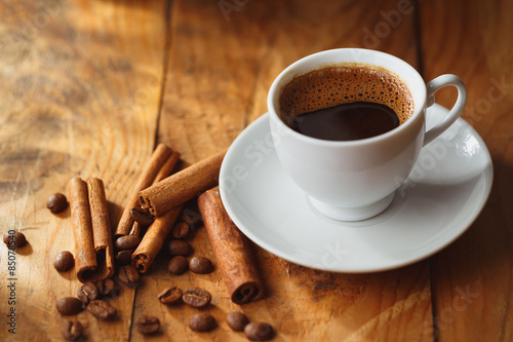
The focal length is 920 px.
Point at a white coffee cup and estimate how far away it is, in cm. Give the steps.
Location: (359, 159)
Opposite edges: (298, 184), (454, 75)
Apparent span = sqrt((454 - 298)**2 + (184 - 75)**2) = 190 px
Real span ~ 9.0 cm
Distance = focal length * real span / apparent span = 920 * 9.0 / 190 = 43.6 cm
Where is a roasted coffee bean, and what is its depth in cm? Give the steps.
Location: (259, 331)
Opposite edges: (244, 330), (273, 333)
Apparent span = sqrt((273 - 244)**2 + (333 - 330)**2) = 29 px
Real span ~ 1.3 cm
Distance = focal length * real span / apparent span = 920 * 1.3 / 29 = 41.2 cm
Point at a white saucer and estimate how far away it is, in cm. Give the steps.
Location: (371, 238)
Opposite edges: (228, 210), (486, 199)
Apparent span = sqrt((486 - 228)**2 + (210 - 199)**2) = 258 px
Real span ~ 12.9 cm
Distance = focal length * real span / apparent span = 920 * 12.9 / 258 = 46.0 cm
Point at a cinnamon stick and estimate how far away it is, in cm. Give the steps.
Location: (230, 250)
Opposite edges: (206, 191), (251, 301)
Apparent span = sqrt((251 - 206)**2 + (301 - 191)**2) = 119 px
Real span ~ 5.9 cm
Distance = focal length * real span / apparent span = 920 * 5.9 / 119 = 45.6 cm
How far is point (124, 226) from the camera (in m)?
0.488
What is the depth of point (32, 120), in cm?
57.7
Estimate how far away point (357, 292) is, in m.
0.445
